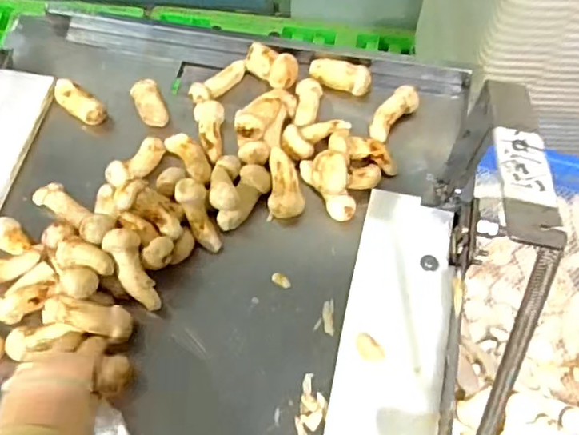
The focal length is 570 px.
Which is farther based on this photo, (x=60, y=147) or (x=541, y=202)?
(x=60, y=147)

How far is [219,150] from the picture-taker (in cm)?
64.2

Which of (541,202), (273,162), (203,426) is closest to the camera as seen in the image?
(541,202)

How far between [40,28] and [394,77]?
1.492ft

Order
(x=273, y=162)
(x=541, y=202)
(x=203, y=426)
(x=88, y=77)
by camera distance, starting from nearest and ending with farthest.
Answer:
1. (x=541, y=202)
2. (x=203, y=426)
3. (x=273, y=162)
4. (x=88, y=77)

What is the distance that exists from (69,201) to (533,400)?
58.2 cm

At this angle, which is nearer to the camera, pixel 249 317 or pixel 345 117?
pixel 249 317

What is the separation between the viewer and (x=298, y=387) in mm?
546

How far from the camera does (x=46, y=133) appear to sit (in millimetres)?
675

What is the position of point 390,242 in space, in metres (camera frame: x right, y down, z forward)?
(0.103, 0.026, 0.584)

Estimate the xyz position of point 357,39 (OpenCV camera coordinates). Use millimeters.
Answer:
(194, -511, 1648)

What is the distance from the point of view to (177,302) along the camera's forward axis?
23.10 inches

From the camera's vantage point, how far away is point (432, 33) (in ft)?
4.484

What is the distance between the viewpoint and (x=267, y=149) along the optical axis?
632mm

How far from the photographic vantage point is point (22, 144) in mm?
655

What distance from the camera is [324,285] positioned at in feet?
1.905

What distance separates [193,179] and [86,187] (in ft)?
0.446

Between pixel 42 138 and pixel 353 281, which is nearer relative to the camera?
pixel 353 281

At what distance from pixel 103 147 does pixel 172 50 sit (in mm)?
149

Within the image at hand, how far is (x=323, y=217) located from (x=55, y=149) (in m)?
0.323

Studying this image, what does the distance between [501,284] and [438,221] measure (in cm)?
27.1

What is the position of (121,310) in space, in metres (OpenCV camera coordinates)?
(-0.163, 0.090, 0.557)

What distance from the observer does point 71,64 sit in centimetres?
72.3
